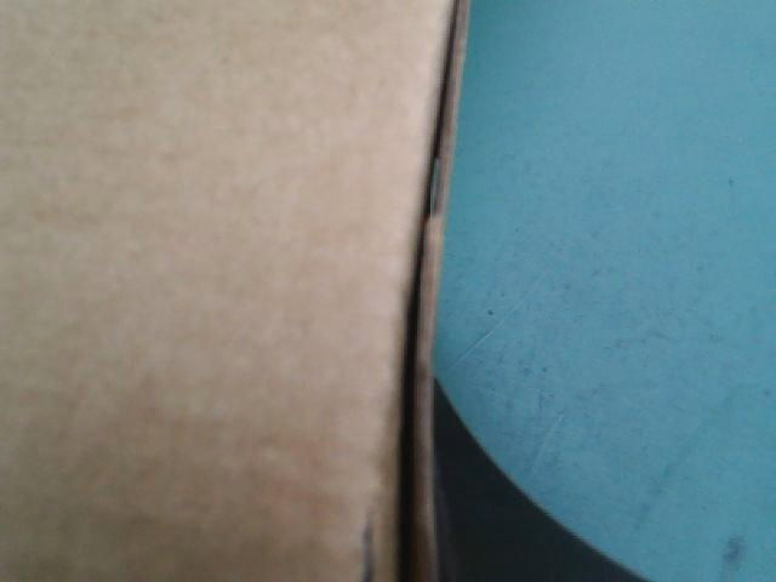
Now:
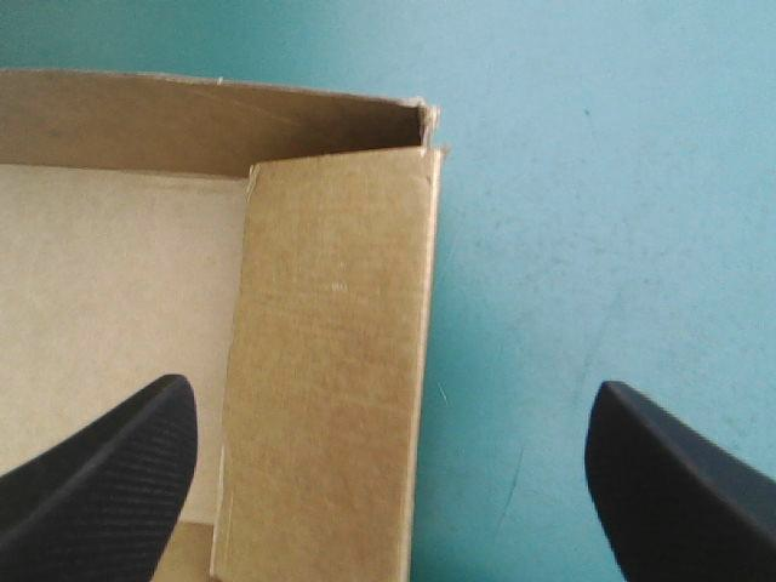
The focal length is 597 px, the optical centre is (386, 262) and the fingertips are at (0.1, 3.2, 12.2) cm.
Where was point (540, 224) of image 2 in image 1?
[647, 287]
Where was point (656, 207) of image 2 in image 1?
out of view
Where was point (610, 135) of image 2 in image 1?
[754, 213]
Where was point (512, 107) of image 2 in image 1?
[645, 154]
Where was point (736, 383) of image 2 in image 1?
out of view
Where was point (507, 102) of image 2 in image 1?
[641, 148]
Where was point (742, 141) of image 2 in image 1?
out of view
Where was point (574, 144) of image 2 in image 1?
[708, 212]
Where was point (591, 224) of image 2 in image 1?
[710, 305]
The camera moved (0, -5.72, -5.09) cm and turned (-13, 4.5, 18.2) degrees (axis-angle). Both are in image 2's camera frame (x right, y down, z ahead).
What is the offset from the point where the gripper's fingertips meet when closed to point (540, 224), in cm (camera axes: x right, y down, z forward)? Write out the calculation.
Match in image 1: (647, 287)
Lens distortion: small
Corrected for the turn = (647, 287) rotated by (13, -4.5, -18.2) degrees = (574, 77)
Shift in y = 77 − 224 = -147 px
Pixels from centre = 77 − 262 = -185 px
Depth = (focal length × move down − pixels from centre × move ahead) / shift = (597 × (-5.72) − (-185) × (-5.09)) / (-147) = (-3414.84 − 941.65) / (-147) = -4356.49 / (-147) = 29.6 cm
Right of the camera = (x − centre x) × depth / focal length = (540 − 386) × 29.6 / 597 = 7.6 cm
Down from the camera = (y − centre y) × depth / focal length = (224 − 262) × 29.6 / 597 = -1.9 cm
Offset = (right, down, depth) − fingertips = (7.6, -1.9, 29.6) − (0.1, 3.2, 12.2) = (7.5, -5.1, 17.4) cm
Would the fingertips close on that exact spot? no
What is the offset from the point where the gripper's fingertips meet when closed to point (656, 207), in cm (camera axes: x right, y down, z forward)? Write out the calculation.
Match in image 1: out of view, so can't triangulate
Depth by eye ≈ 29.2 cm
Right of the camera = (x − centre x) × depth / focal length = (656 − 386) × 29.2 / 597 = 13.2 cm
Down from the camera = (y − centre y) × depth / focal length = (207 − 262) × 29.2 / 597 = -2.7 cm
Offset = (right, down, depth) − fingertips = (13.2, -2.7, 29.2) − (0.1, 3.2, 12.2) = (13.1, -5.9, 17.0) cm
Would the fingertips close on that exact spot? no
